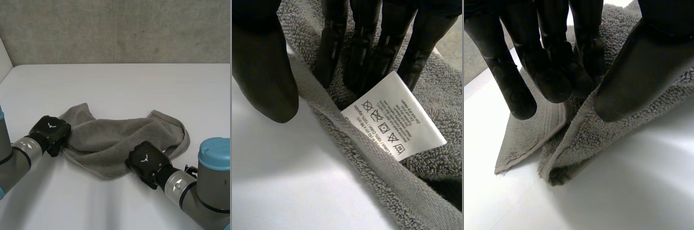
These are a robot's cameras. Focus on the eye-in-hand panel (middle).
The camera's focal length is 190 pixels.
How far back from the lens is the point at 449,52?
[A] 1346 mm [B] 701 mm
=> B
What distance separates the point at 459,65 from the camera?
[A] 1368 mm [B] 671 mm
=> B
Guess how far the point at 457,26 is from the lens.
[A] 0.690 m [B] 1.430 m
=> A
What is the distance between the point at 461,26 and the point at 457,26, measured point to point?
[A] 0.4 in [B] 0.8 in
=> A
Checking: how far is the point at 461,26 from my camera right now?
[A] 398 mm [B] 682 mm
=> B
